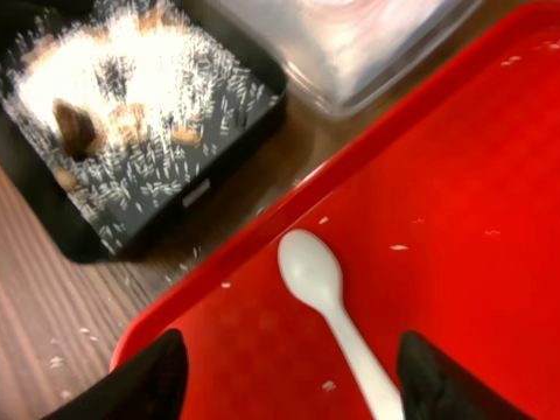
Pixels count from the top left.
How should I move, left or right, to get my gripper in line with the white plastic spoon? It's right for the white plastic spoon.
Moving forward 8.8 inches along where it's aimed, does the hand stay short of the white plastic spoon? No
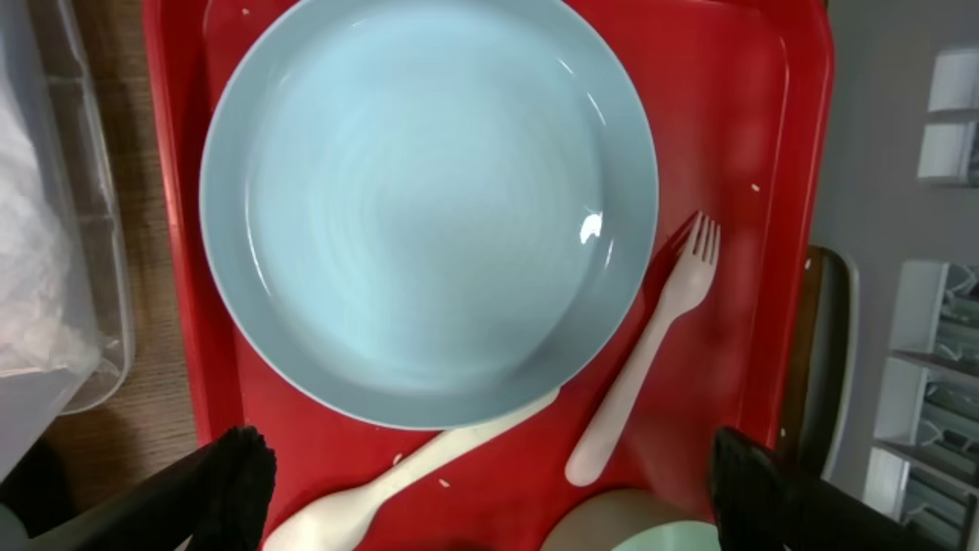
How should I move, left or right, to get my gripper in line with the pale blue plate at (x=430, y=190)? It's left for the pale blue plate at (x=430, y=190).
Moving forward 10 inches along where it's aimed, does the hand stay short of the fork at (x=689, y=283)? No
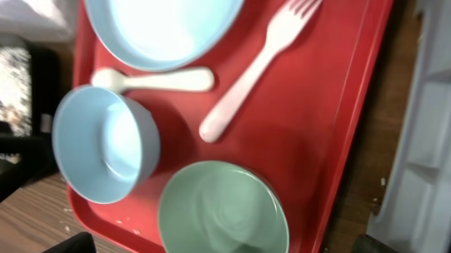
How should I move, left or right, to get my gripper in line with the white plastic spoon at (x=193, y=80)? It's left for the white plastic spoon at (x=193, y=80).
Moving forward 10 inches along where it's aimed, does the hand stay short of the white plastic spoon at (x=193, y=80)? No
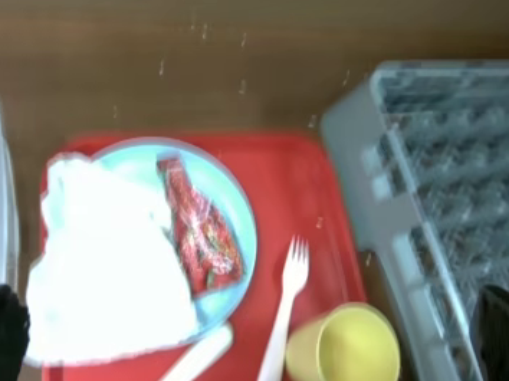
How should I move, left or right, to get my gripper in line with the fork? It's right for the fork.
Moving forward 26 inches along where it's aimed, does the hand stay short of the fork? No
